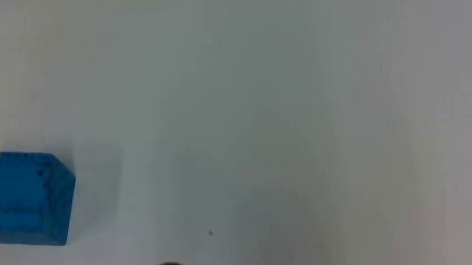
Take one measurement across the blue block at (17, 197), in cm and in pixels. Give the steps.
Physical span ≈ 6.2 cm
Edge pixels: (12, 243), (23, 151)
Span in the image = √((23 - 12)² + (243 - 151)²) = 93 px
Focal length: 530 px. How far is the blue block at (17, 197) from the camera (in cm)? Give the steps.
Depth = focal length × physical span / span in the image = 530 × 6.2 / 93 = 35.3 cm
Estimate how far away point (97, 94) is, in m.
0.403
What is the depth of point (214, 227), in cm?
36.4
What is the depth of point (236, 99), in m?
0.398
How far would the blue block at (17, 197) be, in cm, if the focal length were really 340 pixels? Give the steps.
Depth = focal length × physical span / span in the image = 340 × 6.2 / 93 = 22.7 cm
